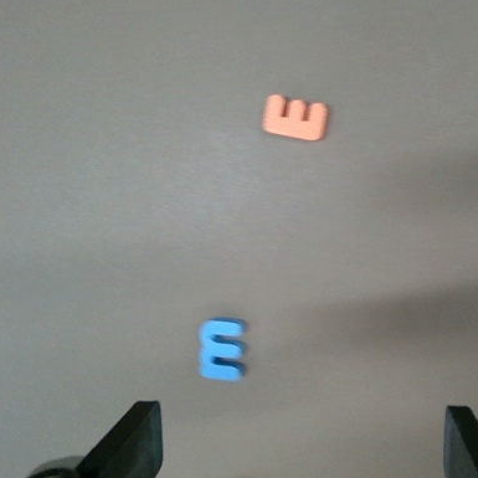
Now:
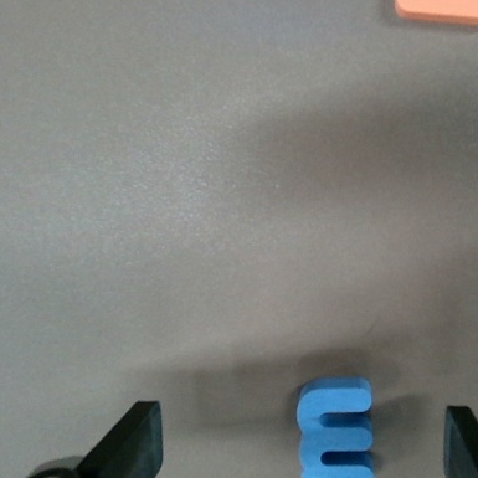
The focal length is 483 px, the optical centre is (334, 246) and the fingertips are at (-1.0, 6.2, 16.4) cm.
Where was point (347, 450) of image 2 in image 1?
[226, 357]
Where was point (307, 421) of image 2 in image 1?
[204, 338]
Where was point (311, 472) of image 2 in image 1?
[205, 366]
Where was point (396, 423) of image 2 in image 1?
[256, 347]
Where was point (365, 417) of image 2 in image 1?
[237, 340]
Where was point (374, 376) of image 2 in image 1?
[245, 318]
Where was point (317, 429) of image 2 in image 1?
[210, 343]
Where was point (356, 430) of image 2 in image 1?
[232, 346]
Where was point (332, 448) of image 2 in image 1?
[217, 355]
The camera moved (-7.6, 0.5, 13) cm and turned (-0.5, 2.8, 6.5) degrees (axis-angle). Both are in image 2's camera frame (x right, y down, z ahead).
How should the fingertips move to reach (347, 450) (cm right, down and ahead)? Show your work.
In image 1: (226, 357)
Lens distortion: small
Without the rotation = (226, 357) rotated by (0.5, -2.8, -6.5) degrees = (214, 367)
Disparity in x = 214 − 347 = -133 px
Pixels from centre = 214 − 334 = -120 px
Depth = (focal length × move right − pixels from centre × move ahead) / disparity = (483 × (-7.6) − (-120) × 13) / (-133) = (-3670.8 − (-1560)) / (-133) = -2110.8 / (-133) = 15.9 cm
Right of the camera = (x − centre x) × depth / focal length = (347 − 334) × 15.9 / 483 = 0.4 cm
Down from the camera = (y − centre y) × depth / focal length = (450 − 246) × 15.9 / 483 = 6.7 cm
From the fingertips = (right, down, depth) − fingertips = (0.4, 6.7, 15.9) − (-1.0, 6.2, 16.4) = (1.4, 0.5, -0.5) cm
Between the fingers? yes
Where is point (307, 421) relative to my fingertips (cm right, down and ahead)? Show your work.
In image 1: (204, 338)
Lens distortion: small
Without the rotation = (204, 338) rotated by (0.5, -2.8, -6.5) degrees = (190, 351)
Disparity in x = 190 − 307 = -117 px
Pixels from centre = 190 − 334 = -144 px
Depth = (focal length × move right − pixels from centre × move ahead) / disparity = (483 × (-7.6) − (-144) × 13) / (-117) = (-3670.8 − (-1872)) / (-117) = -1798.8 / (-117) = 15.4 cm
Right of the camera = (x − centre x) × depth / focal length = (307 − 334) × 15.4 / 483 = -0.9 cm
Down from the camera = (y − centre y) × depth / focal length = (421 − 246) × 15.4 / 483 = 5.6 cm
From the fingertips = (right, down, depth) − fingertips = (-0.9, 5.6, 15.4) − (-1.0, 6.2, 16.4) = (0.1, -0.6, -1.0) cm
Between the fingers? yes
